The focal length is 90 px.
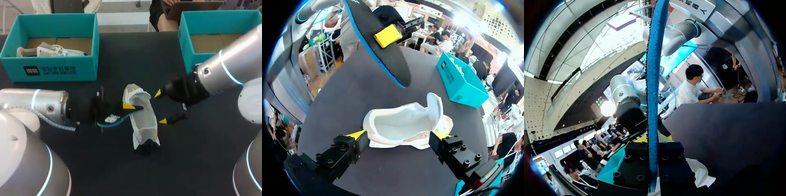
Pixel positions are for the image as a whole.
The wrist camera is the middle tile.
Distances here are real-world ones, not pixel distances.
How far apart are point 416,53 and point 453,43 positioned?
14.592ft

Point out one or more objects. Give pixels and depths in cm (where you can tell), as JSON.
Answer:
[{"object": "shoe", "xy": [405, 122]}, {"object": "insole", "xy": [381, 49], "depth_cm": 8.6}]

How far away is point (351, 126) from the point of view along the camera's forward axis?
23.8 cm

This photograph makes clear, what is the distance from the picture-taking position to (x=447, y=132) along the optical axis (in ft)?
0.734

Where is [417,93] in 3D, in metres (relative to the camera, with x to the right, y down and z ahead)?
(0.084, -0.030, 0.377)

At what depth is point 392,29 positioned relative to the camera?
0.089 m

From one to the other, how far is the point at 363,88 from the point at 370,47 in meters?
0.293

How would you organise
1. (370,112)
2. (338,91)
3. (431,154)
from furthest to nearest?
(338,91) → (431,154) → (370,112)

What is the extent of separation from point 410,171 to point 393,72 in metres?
0.264

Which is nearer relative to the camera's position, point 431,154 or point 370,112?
point 370,112

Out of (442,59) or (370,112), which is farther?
(442,59)

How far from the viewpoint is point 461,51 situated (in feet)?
10.883

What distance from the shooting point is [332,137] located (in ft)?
0.649

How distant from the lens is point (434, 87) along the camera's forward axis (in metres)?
0.432

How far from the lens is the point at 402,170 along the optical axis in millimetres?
189

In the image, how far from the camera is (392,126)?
0.227m

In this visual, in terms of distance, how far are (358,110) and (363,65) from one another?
0.923 feet

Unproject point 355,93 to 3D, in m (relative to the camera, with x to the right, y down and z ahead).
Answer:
(-0.175, -0.029, 0.314)
